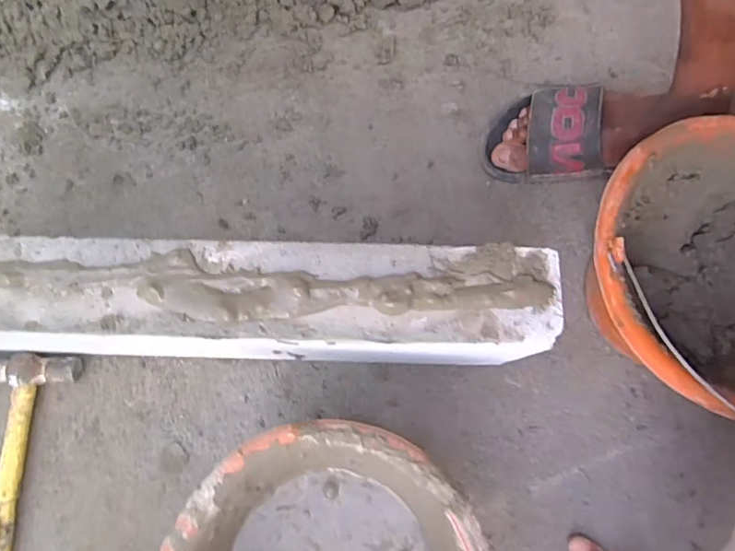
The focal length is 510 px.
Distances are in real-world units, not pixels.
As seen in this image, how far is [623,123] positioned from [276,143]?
39.6 centimetres

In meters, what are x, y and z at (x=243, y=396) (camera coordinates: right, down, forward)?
(-0.136, 0.133, 0.560)

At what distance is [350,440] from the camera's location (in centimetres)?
39.7

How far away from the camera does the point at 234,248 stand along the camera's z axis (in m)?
0.388

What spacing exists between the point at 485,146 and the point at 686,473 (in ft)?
1.357

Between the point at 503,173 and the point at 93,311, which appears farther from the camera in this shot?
the point at 503,173

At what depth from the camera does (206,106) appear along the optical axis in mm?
645

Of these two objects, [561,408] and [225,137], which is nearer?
[561,408]

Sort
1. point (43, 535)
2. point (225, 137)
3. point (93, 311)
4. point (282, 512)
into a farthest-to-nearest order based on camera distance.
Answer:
1. point (225, 137)
2. point (43, 535)
3. point (282, 512)
4. point (93, 311)

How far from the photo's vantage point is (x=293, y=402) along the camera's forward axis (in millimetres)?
557

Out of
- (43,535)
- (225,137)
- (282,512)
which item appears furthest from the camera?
(225,137)

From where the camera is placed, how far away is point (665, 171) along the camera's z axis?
0.507 metres

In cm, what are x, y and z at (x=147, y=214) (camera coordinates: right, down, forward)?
(-26.3, -7.3, 60.3)

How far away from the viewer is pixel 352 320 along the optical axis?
37.7 cm

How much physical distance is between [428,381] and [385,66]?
39.9 cm

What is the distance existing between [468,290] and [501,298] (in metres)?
0.024

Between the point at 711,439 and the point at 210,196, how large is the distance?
61.2cm

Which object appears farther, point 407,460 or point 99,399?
point 99,399

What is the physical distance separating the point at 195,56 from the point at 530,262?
52.0cm

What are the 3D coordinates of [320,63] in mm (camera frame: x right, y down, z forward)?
(-61, -274, 661)

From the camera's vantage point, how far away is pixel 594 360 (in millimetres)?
577

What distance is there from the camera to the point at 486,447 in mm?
549

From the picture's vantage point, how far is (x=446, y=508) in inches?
15.19
